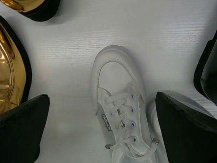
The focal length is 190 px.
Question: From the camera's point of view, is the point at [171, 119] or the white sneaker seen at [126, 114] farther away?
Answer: The white sneaker seen at [126, 114] is further.

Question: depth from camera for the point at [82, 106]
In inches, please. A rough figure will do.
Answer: 14 in.

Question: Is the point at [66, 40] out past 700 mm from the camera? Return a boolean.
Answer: False

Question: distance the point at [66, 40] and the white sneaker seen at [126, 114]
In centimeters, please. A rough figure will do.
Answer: approx 17 cm

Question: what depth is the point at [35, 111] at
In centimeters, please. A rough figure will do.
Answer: About 12 cm from the camera.

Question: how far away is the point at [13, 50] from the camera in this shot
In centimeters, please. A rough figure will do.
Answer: The camera is 32 cm from the point at [13, 50].

